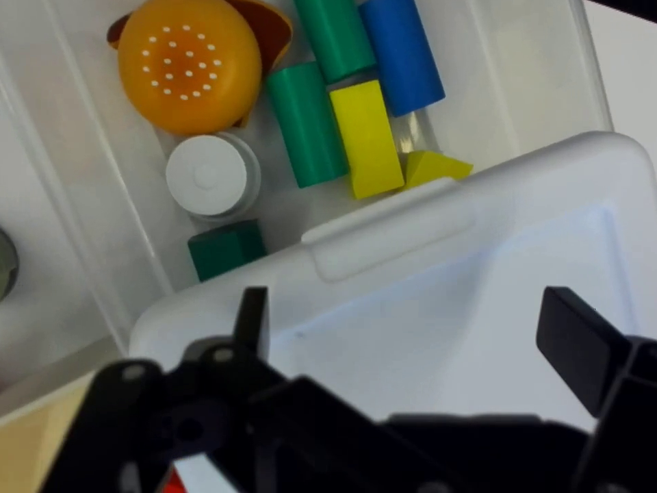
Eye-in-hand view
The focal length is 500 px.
What depth would a depth sensor at the camera report for the box located at (x=523, y=89)? Roughly is fine.
About 11 inches.
From this vantage point, how far off is the toy burger located at (x=190, y=68)? Roughly is fine.
About 9 inches.
what is distance of the surface at (x=225, y=144) to the camera
Roughly is fine.
About 8 inches.
The surface at (x=555, y=220) is how far from the camera? Roughly is fine.
About 7 inches.
Camera-to-surface at (x=149, y=259) range? Roughly is fine.
About 11 inches.
Can you tell if the surface at (x=582, y=385) is closer to the camera than the surface at (x=71, y=333)?
Yes.
What is the depth value of the surface at (x=120, y=342)? Roughly is fine.
About 11 inches.
How far does the surface at (x=623, y=30) lie from the point of view of this shot? Roughly is fine.
About 12 inches.
